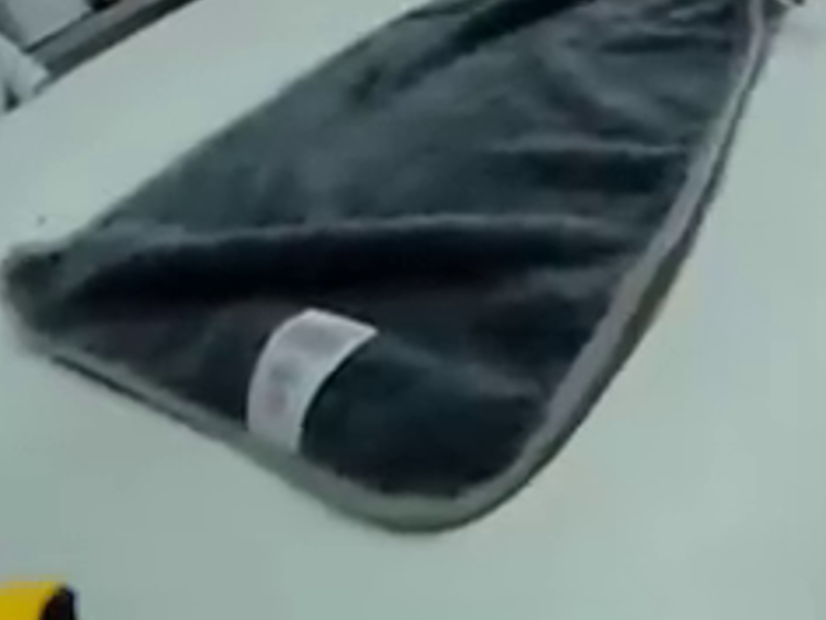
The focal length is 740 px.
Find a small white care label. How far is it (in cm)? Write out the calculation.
Position in the image: (306, 348)
Edge pixels: (255, 435), (332, 318)
Span in pixels = sqrt((332 - 255)**2 + (435 - 318)**2) = 140 px
True span ~ 4.8 cm
Distance from the camera = focal length * true span / span in pixels = 740 * 4.8 / 140 = 25.4 cm
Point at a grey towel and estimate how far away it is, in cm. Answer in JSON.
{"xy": [400, 274], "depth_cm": 26.8}
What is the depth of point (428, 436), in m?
0.208
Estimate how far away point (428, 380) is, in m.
0.220
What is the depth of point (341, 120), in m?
0.400
